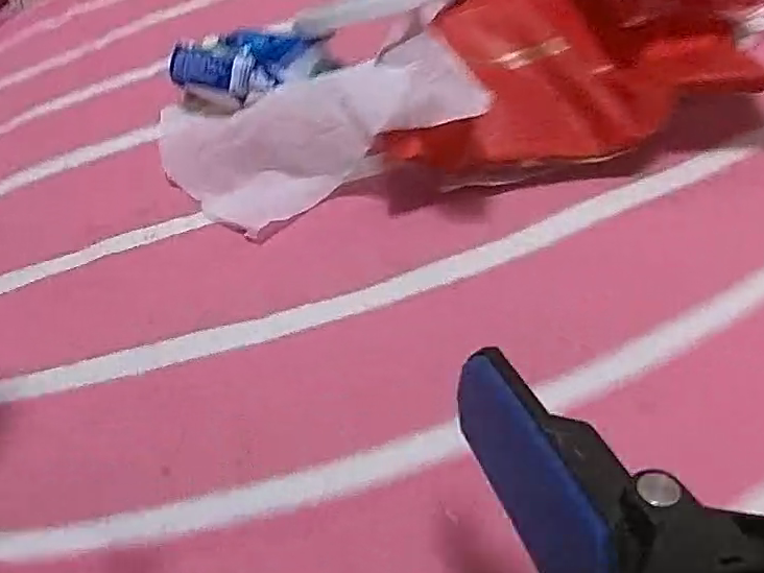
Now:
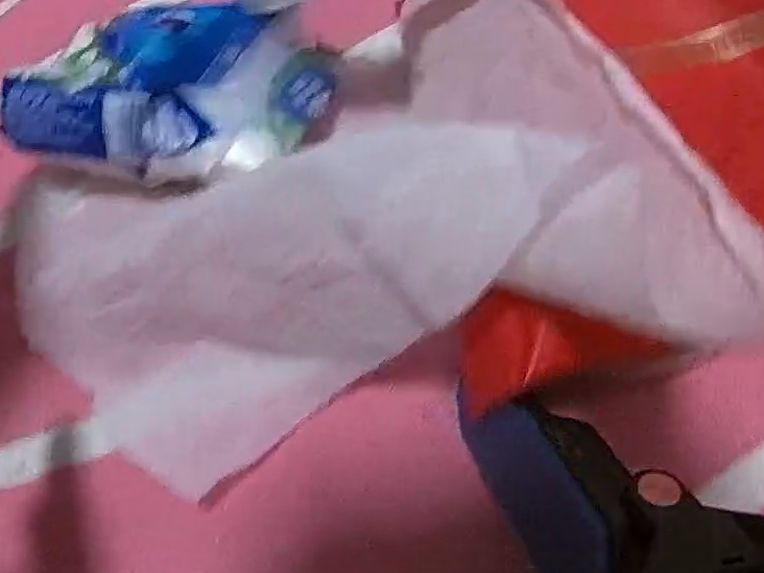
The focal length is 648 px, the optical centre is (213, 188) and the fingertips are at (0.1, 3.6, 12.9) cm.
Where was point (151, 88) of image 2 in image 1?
[256, 59]
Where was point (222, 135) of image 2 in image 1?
[285, 83]
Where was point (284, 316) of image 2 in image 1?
[310, 145]
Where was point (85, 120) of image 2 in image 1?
[222, 69]
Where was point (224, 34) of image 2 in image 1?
[291, 45]
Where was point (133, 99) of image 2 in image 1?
[247, 62]
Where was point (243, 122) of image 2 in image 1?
[296, 79]
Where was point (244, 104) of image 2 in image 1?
[297, 74]
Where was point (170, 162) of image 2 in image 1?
[258, 93]
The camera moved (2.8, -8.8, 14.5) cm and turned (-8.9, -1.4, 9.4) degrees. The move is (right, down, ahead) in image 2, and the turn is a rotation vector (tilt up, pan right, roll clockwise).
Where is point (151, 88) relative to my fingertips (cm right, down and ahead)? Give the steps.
In image 1: (256, 59)
Lens distortion: small
With the camera's turn undone = (256, 59) rotated by (8.9, 1.4, -9.4) degrees = (243, -57)
Shift in y = -57 − 88 = -145 px
Pixels from centre = -57 − 188 = -245 px
Depth = (focal length × move down − pixels from centre × move ahead) / shift = (648 × (-8.8) − (-245) × 14.5) / (-145) = (-5702.4 − (-3552.5)) / (-145) = -2149.9 / (-145) = 14.8 cm
Right of the camera = (x − centre x) × depth / focal length = (151 − 213) × 14.8 / 648 = -1.4 cm
Down from the camera = (y − centre y) × depth / focal length = (88 − 188) × 14.8 / 648 = -2.3 cm
From the fingertips = (right, down, depth) − fingertips = (-1.4, -2.3, 14.8) − (0.1, 3.6, 12.9) = (-1.5, -5.9, 1.9) cm
Between the fingers? no
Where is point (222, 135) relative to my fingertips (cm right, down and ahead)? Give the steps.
In image 1: (285, 83)
Lens distortion: small
With the camera's turn undone = (285, 83) rotated by (8.9, 1.4, -9.4) degrees = (277, -36)
Shift in y = -36 − 135 = -171 px
Pixels from centre = -36 − 188 = -224 px
Depth = (focal length × move down − pixels from centre × move ahead) / shift = (648 × (-8.8) − (-224) × 14.5) / (-171) = (-5702.4 − (-3248)) / (-171) = -2454.4 / (-171) = 14.4 cm
Right of the camera = (x − centre x) × depth / focal length = (222 − 213) × 14.4 / 648 = 0.2 cm
Down from the camera = (y − centre y) × depth / focal length = (135 − 188) × 14.4 / 648 = -1.2 cm
From the fingertips = (right, down, depth) − fingertips = (0.2, -1.2, 14.4) − (0.1, 3.6, 12.9) = (0.1, -4.8, 1.5) cm
Between the fingers? no
